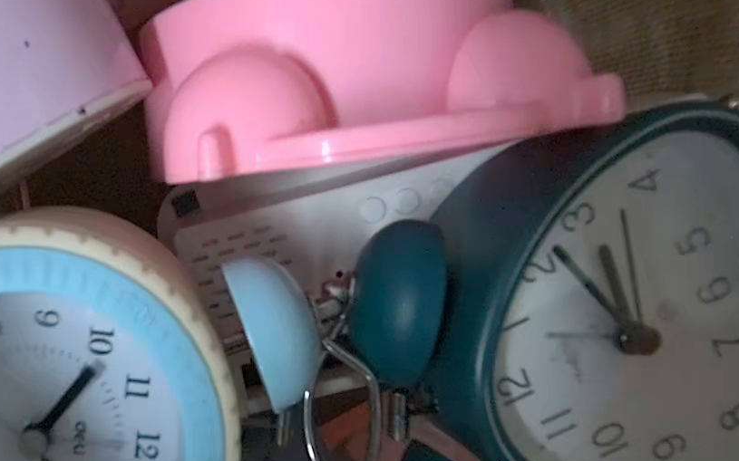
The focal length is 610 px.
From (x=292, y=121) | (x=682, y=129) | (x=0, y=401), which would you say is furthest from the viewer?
(x=682, y=129)

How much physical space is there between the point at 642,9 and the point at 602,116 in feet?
0.28

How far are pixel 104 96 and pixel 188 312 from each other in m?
0.05

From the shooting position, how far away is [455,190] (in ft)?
0.54

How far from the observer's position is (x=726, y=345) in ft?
0.53

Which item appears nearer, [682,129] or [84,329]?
[84,329]

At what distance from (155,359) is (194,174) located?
3.8cm

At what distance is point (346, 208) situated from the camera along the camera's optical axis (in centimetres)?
17.1

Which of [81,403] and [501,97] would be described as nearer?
[81,403]

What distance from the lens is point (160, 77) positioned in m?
0.15

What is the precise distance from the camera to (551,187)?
142 millimetres

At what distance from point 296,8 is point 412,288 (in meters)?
0.06

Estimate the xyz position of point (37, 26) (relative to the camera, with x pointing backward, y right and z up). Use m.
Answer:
(-0.118, -0.068, 0.041)

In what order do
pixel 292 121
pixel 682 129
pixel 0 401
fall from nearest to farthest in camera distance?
pixel 0 401 < pixel 292 121 < pixel 682 129

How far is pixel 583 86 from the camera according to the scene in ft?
0.48

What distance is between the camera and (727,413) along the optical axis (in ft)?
0.53

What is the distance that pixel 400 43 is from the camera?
0.464ft

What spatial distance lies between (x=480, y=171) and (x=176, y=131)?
0.239ft

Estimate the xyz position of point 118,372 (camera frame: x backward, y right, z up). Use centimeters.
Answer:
(-10.5, -4.6, -2.5)

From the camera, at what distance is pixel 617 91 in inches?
5.81

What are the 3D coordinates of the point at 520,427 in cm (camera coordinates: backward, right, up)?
(-14.7, 3.0, -4.1)

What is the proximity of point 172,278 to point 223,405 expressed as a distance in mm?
24
